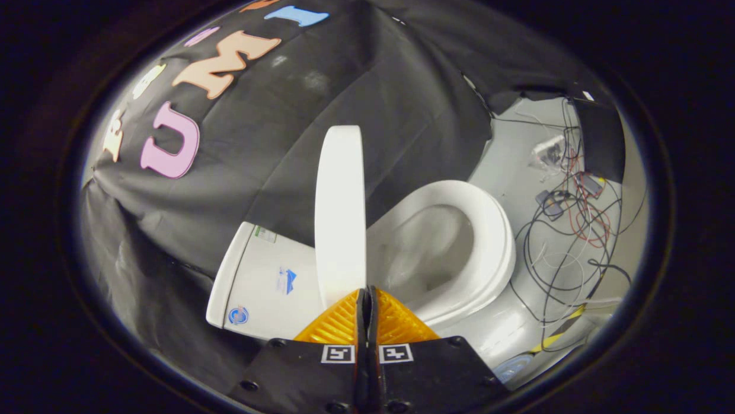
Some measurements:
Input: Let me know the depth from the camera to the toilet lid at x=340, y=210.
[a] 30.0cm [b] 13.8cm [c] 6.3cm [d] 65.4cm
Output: b
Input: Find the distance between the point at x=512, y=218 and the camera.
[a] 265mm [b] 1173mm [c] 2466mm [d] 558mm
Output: d
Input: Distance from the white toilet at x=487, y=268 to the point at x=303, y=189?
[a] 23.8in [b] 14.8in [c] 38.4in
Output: a
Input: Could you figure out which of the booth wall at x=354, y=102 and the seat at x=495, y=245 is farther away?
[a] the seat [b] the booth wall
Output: b
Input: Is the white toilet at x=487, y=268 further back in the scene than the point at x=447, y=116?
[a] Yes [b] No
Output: b
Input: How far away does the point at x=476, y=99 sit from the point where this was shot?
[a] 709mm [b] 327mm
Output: a
